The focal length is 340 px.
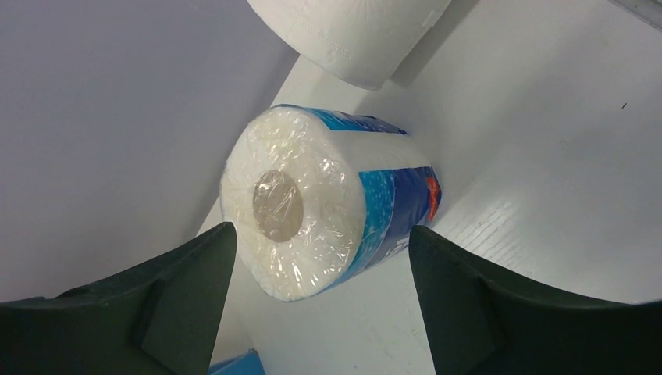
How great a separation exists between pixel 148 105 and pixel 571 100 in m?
0.282

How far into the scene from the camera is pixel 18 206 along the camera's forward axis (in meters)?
0.254

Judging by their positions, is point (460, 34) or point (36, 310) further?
point (460, 34)

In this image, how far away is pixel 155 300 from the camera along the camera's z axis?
0.256ft

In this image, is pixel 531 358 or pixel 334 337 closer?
pixel 531 358

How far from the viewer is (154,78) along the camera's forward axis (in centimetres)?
24.2

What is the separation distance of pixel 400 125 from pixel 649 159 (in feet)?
0.471

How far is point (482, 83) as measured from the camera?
22.0 centimetres

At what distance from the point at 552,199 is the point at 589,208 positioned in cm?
1.9

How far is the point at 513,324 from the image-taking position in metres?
0.067

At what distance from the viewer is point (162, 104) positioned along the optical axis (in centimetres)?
26.0

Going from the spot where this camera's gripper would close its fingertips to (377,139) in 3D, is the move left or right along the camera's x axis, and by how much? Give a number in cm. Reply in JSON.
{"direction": "right", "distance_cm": 3.2}

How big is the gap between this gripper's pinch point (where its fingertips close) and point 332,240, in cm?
2.1

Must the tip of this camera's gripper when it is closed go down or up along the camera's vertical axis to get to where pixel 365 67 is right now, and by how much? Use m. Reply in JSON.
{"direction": "up", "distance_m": 0.088}

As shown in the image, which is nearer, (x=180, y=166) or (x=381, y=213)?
(x=381, y=213)

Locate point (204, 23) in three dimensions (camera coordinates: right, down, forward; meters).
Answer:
(-0.086, -0.114, 0.233)

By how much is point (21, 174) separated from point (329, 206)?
9.09 inches

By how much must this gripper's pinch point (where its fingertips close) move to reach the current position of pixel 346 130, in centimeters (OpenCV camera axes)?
(1.3, -4.8, 3.3)

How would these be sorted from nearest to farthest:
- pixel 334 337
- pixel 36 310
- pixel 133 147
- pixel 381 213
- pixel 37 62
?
pixel 36 310 → pixel 381 213 → pixel 37 62 → pixel 133 147 → pixel 334 337

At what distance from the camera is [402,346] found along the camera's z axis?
0.895ft

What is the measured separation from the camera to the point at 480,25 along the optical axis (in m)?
0.218

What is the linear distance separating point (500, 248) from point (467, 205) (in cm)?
3.5

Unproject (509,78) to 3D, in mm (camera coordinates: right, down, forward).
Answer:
(114, -68, 211)

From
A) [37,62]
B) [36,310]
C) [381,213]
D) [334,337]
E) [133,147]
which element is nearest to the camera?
[36,310]

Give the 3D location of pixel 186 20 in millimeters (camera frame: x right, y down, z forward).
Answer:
(-95, -111, 225)

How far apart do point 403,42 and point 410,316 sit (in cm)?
19.9

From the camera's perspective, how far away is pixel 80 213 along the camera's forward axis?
29.4 cm
